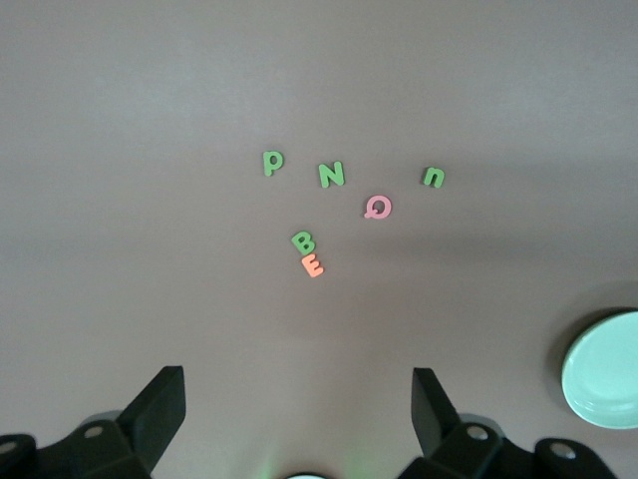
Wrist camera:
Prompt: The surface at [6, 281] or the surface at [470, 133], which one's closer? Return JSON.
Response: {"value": "surface at [470, 133]"}

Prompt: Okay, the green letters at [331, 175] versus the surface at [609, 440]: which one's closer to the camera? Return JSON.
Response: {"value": "green letters at [331, 175]"}

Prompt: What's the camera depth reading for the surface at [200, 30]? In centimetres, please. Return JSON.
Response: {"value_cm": 47.8}

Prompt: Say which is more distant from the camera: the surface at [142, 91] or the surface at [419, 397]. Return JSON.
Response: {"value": "surface at [142, 91]"}

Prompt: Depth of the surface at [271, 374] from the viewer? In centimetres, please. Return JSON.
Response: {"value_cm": 61.6}

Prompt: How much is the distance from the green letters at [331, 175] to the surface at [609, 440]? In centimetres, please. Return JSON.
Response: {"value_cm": 62.9}

